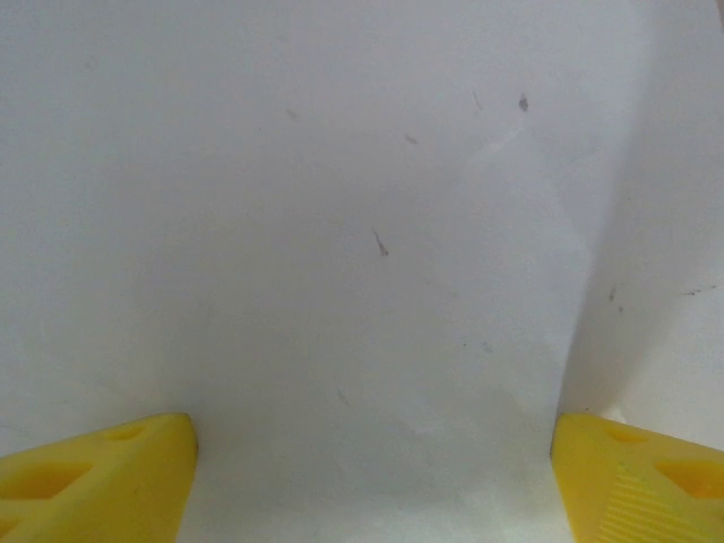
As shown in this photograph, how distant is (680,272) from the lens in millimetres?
90

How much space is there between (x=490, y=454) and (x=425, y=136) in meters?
0.068

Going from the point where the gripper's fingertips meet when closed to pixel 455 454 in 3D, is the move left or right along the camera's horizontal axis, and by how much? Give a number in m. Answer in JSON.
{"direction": "right", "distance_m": 0.018}

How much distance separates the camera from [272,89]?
84 millimetres

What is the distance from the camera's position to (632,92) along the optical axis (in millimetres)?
85

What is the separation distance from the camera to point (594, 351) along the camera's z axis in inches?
3.65

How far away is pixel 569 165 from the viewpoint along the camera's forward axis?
0.286ft

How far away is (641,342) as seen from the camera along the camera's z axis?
9.3 centimetres

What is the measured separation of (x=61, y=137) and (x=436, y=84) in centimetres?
7.3

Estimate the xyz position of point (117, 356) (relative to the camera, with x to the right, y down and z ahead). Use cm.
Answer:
(-5.2, 1.8, 9.2)

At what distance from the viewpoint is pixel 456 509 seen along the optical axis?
0.322 ft

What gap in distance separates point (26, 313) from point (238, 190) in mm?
51

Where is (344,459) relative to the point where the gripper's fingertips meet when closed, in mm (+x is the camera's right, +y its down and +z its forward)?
(-6, 6, 3)

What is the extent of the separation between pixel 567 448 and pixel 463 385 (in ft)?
0.076

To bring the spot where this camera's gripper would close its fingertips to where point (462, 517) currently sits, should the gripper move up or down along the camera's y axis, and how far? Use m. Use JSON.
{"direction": "down", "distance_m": 0.020}

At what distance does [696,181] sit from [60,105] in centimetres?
12.5

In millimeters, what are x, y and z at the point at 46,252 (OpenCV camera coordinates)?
(-64, -4, 88)

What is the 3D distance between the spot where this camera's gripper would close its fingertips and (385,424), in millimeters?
4

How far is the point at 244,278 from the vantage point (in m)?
0.090

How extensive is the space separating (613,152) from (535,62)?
2.3 cm

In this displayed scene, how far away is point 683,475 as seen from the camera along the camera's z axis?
69mm

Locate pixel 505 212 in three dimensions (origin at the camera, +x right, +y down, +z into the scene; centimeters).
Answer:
(2.7, -1.2, 8.8)
